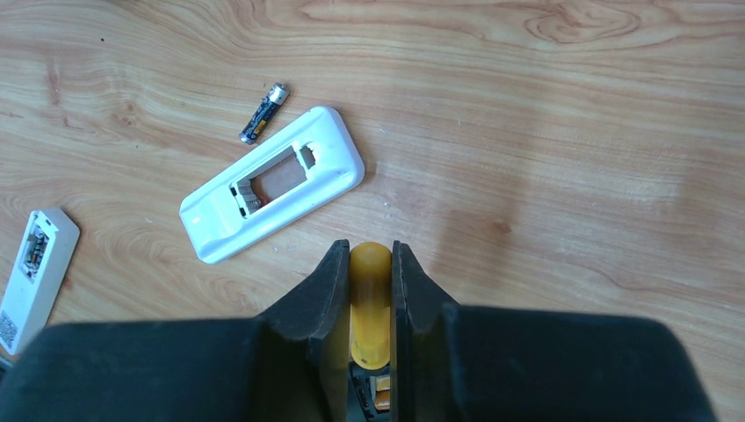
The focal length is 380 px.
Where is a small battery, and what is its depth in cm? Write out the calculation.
Position in the image: (278, 94)
Opposite edges: (243, 142), (284, 85)
Apparent size = sqrt((284 - 243)^2 + (142 - 85)^2) = 70 px
Real size: about 4.4 cm
Distance = focal length * real size / apparent size = 380 * 4.4 / 70 = 23.9 cm
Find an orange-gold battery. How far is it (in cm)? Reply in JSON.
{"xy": [371, 254], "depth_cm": 12.5}
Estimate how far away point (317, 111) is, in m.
0.204
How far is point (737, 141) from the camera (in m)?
0.154
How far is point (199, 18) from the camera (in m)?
0.248
